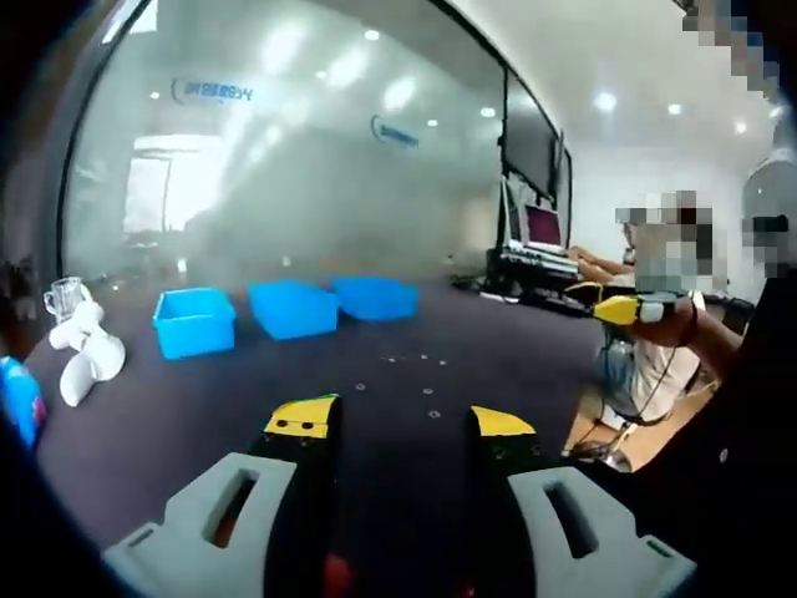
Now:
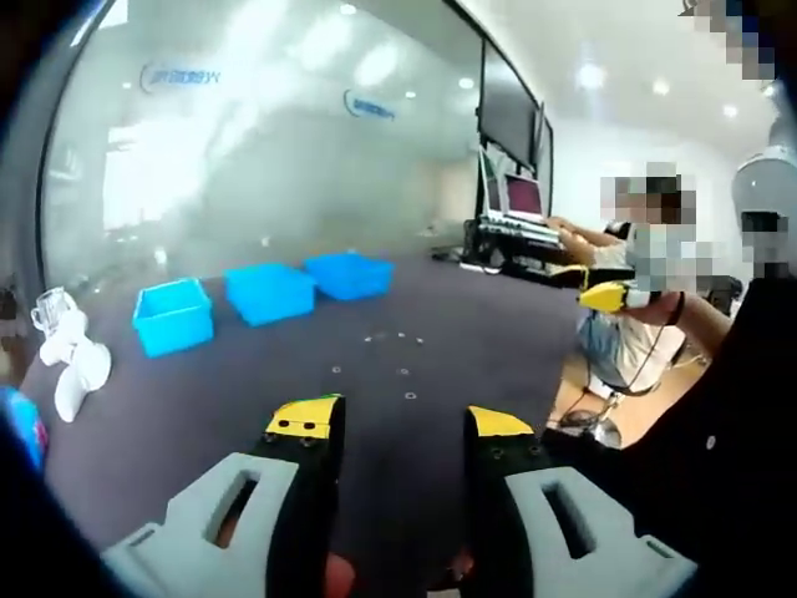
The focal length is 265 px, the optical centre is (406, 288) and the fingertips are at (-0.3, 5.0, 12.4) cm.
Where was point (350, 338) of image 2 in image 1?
[374, 357]
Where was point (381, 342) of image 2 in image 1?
[405, 362]
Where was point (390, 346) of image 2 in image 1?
[413, 367]
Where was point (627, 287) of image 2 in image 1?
[640, 300]
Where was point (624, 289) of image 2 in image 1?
[638, 302]
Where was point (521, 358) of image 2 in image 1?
[541, 382]
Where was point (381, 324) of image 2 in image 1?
[404, 346]
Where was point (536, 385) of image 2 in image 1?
[551, 408]
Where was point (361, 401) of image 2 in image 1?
[383, 417]
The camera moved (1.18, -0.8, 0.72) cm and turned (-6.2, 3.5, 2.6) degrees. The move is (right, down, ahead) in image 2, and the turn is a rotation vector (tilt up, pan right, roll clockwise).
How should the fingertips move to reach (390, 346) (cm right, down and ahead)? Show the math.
In image 1: (413, 367)
Lens distortion: small
With the camera's turn undone = (413, 367) rotated by (6.2, -3.5, -2.6) degrees = (400, 337)
Disparity in x = 400 - 390 = 10 px
Pixels from centre = 400 - 406 = -6 px
Depth = (focal length * move right - pixels from centre * move ahead) / disparity = (265 * 1.18 - (-6) * 0.72) / 10 = (312.7 - (-4.32)) / 10 = 317.02 / 10 = 31.7 cm
Right of the camera ~ -2.0 cm
Down from the camera ~ 7.1 cm
Offset = (right, down, depth) - fingertips = (-2.0, 7.1, 31.7) - (-0.3, 5.0, 12.4) = (-1.7, 2.1, 19.3) cm
Between the fingers? no
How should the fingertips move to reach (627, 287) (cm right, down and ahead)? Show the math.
In image 1: (640, 300)
Lens distortion: too large to triangulate
Depth ~ 21.3 cm
Right of the camera ~ 23.8 cm
Down from the camera ~ -0.1 cm
Offset = (right, down, depth) - fingertips = (23.8, -0.1, 21.3) - (-0.3, 5.0, 12.4) = (24.1, -5.1, 8.9) cm
Between the fingers? no
